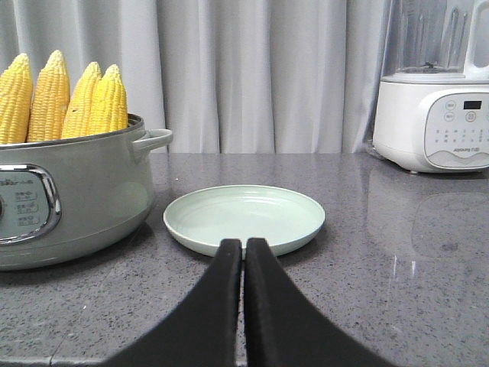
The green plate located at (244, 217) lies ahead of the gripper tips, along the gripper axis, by 33.6 cm.
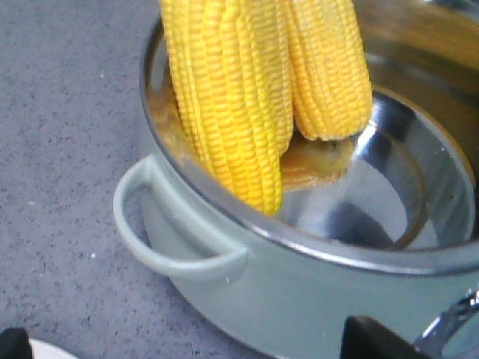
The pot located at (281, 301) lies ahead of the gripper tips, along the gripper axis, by 11.3 cm.
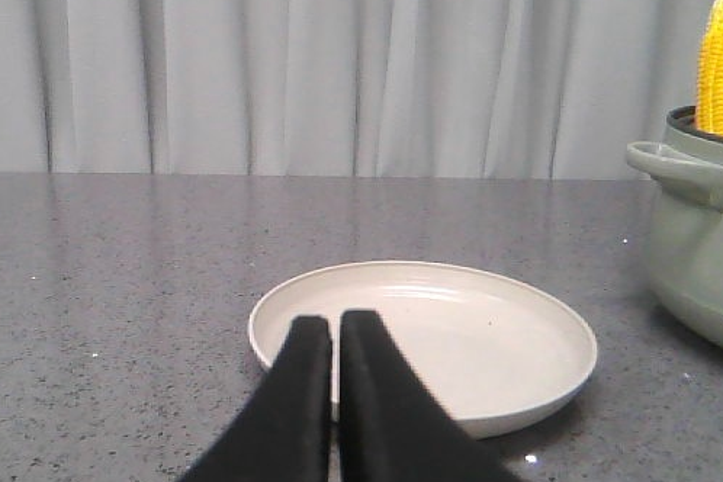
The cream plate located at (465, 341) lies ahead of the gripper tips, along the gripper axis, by 26.5 cm.
